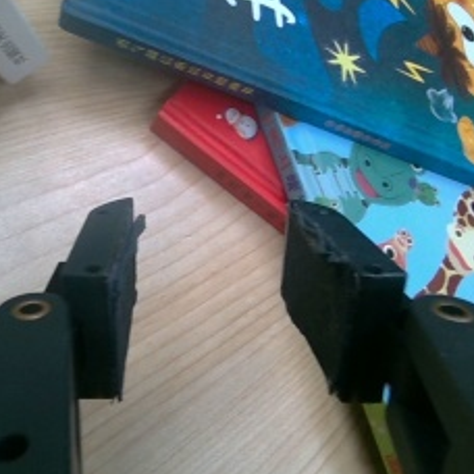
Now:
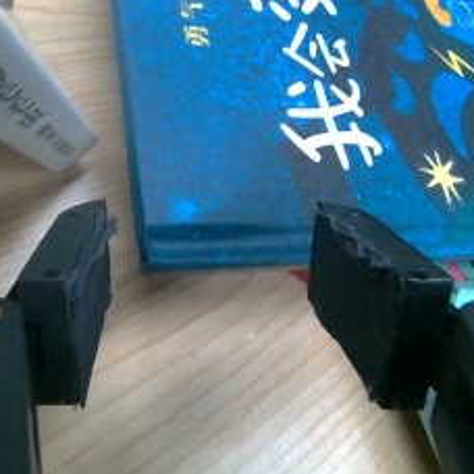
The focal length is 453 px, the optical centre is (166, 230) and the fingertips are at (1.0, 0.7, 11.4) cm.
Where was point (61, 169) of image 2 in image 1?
[15, 81]
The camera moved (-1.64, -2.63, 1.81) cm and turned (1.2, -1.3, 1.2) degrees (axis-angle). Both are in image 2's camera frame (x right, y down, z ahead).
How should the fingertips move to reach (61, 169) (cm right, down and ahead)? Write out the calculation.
Match in image 1: (15, 81)
Lens distortion: small
Without the rotation = (15, 81) rotated by (-1.2, 1.3, -1.2) degrees = (24, 96)
Shift in y = 96 − 169 = -73 px
Pixels from centre = 96 − 230 = -134 px
Depth = (focal length × move down − pixels from centre × move ahead) / shift = (453 × (-2.63) − (-134) × 1.81) / (-73) = (-1191.39 − (-242.54)) / (-73) = -948.85 / (-73) = 13.0 cm
Right of the camera = (x − centre x) × depth / focal length = (61 − 166) × 13.0 / 453 = -3.0 cm
Down from the camera = (y − centre y) × depth / focal length = (169 − 230) × 13.0 / 453 = -1.8 cm
From the fingertips = (right, down, depth) − fingertips = (-3.0, -1.8, 13.0) − (1.0, 0.7, 11.4) = (-4.0, -2.5, 1.6) cm
Is that point where the fingertips would close? no
